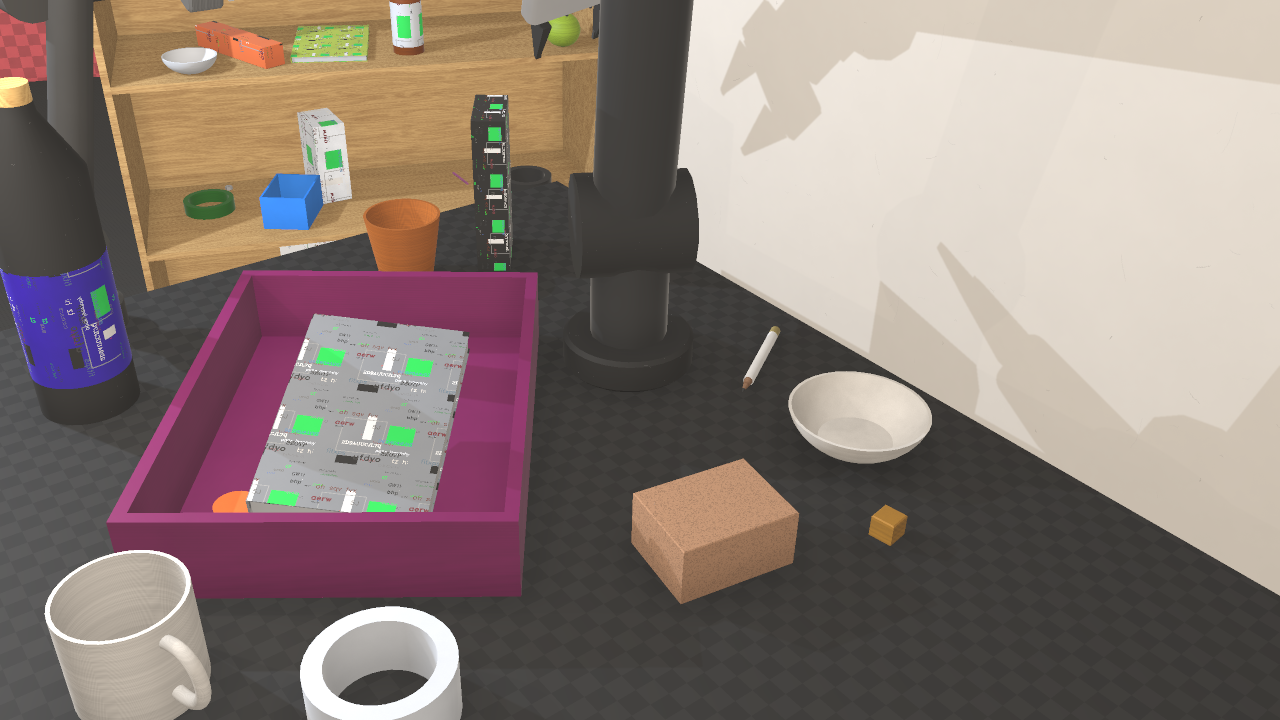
I'm trying to figure out if the point at x=232, y=18 or the pen @ x=760, y=357 is closer to the camera. Which?
Answer:
The pen @ x=760, y=357
Which is nearer in depth, the mug @ x=137, y=660 or the point at x=959, y=204?
Answer:
The mug @ x=137, y=660
Tell me the distance from the viewpoint to the box @ x=713, y=529.
Answer:
89.4 centimeters
In this image, which is closer: the point at x=128, y=670 or the point at x=296, y=427?
Answer:
The point at x=128, y=670
Of the point at x=680, y=213 and the point at x=466, y=187, which sits deeper in the scene?
Answer:
The point at x=466, y=187
Compute the depth of the point at x=119, y=307 in camera coordinates.
Answer:
107.3 centimeters
How far off is the box @ x=713, y=529 from the mug @ x=137, y=660?
Answer:
41.3 centimeters
